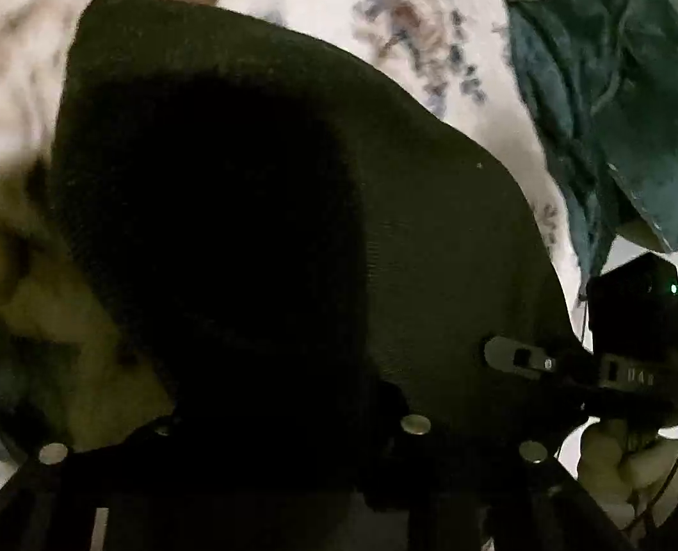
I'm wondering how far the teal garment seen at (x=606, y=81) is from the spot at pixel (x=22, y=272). About 785 mm.
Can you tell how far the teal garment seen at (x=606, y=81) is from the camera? About 509 mm.
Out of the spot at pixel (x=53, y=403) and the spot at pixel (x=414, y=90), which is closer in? The spot at pixel (x=53, y=403).
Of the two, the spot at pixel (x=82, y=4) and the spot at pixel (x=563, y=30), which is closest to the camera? The spot at pixel (x=82, y=4).
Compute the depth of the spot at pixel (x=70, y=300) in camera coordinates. About 124 mm.
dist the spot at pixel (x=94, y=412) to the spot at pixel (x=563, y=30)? About 717 mm.
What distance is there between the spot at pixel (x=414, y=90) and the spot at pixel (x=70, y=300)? About 258 mm.
